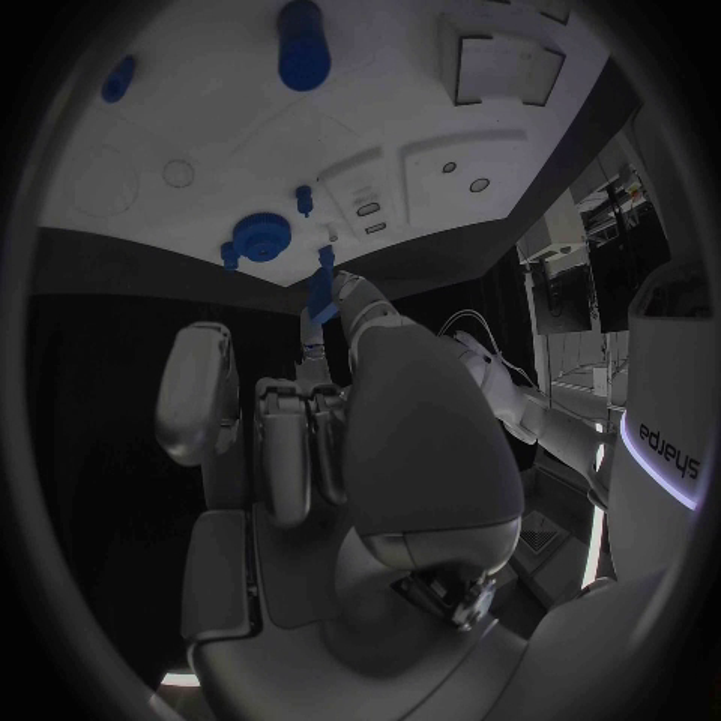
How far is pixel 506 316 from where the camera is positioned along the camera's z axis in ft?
3.92

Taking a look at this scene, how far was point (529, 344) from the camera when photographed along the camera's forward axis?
1126mm

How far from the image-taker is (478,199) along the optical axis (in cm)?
18.0

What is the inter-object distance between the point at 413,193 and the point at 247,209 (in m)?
0.16

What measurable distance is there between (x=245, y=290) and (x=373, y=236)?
0.23 meters

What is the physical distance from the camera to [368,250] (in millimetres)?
294

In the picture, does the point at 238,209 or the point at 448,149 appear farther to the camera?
the point at 238,209

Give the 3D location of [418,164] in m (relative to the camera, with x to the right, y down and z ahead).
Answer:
(0.052, -0.129, 0.132)

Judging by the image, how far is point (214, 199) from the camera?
11.9cm

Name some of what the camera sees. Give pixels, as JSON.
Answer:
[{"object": "small peg", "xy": [320, 287]}]

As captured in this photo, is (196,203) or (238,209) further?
(238,209)

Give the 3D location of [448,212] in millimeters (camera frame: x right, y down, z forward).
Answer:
(116, -148, 212)

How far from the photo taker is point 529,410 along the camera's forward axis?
0.38 metres

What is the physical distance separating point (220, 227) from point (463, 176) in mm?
235

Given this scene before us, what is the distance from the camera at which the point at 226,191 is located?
4.65 inches

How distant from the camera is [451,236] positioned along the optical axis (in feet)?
0.95

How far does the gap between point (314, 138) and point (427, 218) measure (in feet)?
0.55

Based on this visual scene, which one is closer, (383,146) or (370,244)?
(383,146)
